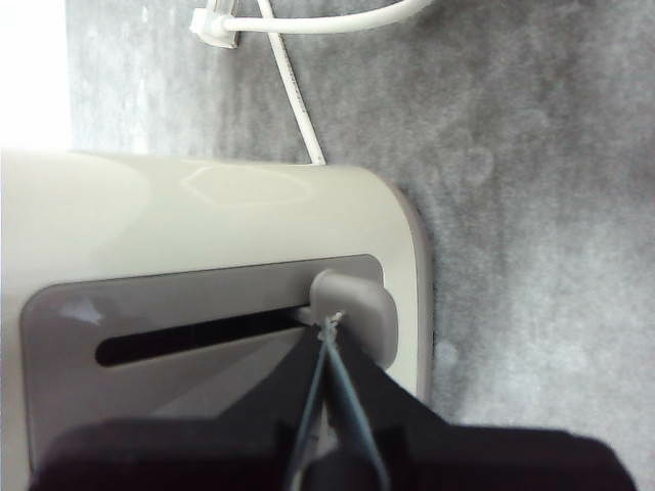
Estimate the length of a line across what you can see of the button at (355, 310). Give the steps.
True size: about 3.0 cm
Edges: (311, 285), (397, 335)
Apparent size = sqrt((397 - 311)^2 + (335 - 285)^2) = 99 px
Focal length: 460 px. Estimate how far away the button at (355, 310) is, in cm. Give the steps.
Distance from the camera = focal length * true size / apparent size = 460 * 3.0 / 99 = 13.9 cm
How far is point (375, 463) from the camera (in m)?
0.075
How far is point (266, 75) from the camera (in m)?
0.306
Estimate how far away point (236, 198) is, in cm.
13.9
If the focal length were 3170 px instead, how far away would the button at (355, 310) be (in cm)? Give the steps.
Distance from the camera = focal length * true size / apparent size = 3170 * 3.0 / 99 = 96.1 cm
